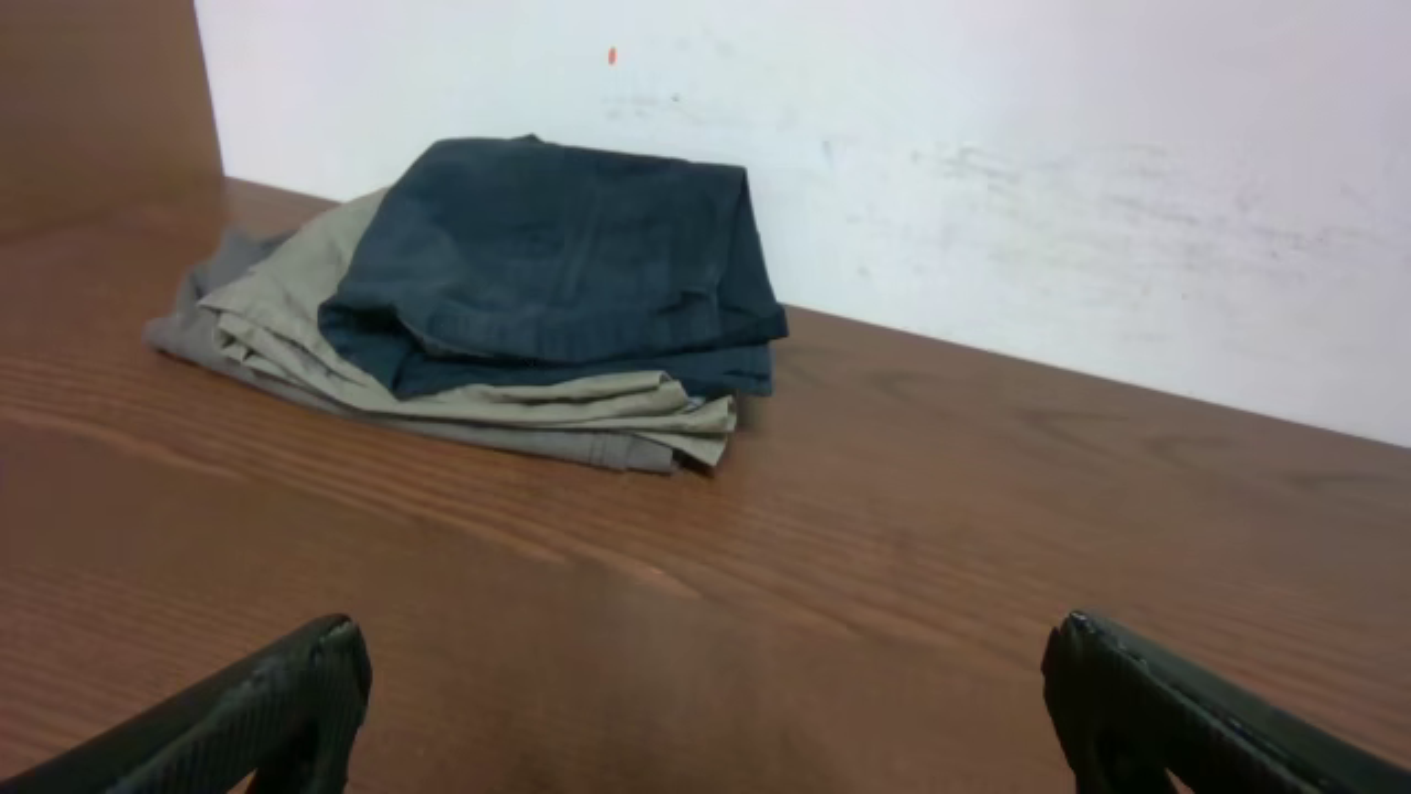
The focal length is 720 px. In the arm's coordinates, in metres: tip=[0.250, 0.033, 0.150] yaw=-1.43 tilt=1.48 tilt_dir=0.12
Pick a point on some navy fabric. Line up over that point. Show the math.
Navy fabric: at (556, 265)
Going straight down, the gripper lands: below the image
Error right in the image ≈ -0.077 m
Error up in the image ≈ 0.343 m
Image right, in the arm's axes = (cos(yaw), sin(yaw)) = (cos(-1.43), sin(-1.43)) = (0.140, -0.990)
Image up, in the arm's axes = (-sin(yaw), cos(yaw)) = (0.990, 0.140)
Move = error right · image right + error up · image up = -0.077 · (0.140, -0.990) + 0.343 · (0.990, 0.140) = (0.329, 0.124) m
Target = tip + move = (0.250, 0.033) + (0.329, 0.124) = (0.579, 0.157) m
Distance to move = √(0.329² + 0.124²) = 0.352 m
Lined up before the move (within 0.02 m)? 0.352 ≥ 0.02, so no
